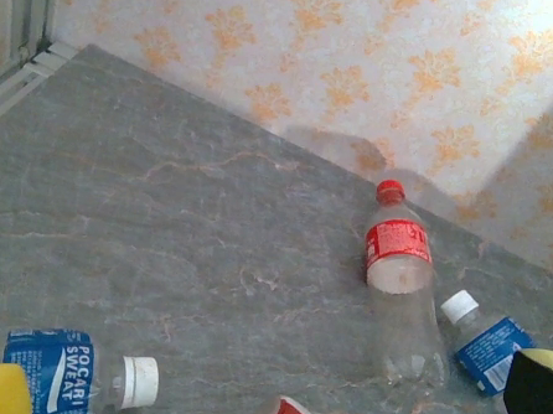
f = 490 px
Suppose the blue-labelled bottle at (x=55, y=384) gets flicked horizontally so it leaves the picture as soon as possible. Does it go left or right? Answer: Left.
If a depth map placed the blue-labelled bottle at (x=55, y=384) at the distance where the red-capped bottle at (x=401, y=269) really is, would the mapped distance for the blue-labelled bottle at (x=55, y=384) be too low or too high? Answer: Too high.
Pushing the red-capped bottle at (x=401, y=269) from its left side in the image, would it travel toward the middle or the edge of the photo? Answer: The edge.
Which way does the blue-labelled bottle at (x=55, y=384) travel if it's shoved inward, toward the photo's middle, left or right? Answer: Right.
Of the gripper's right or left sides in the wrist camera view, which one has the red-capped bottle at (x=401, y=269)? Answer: Right.
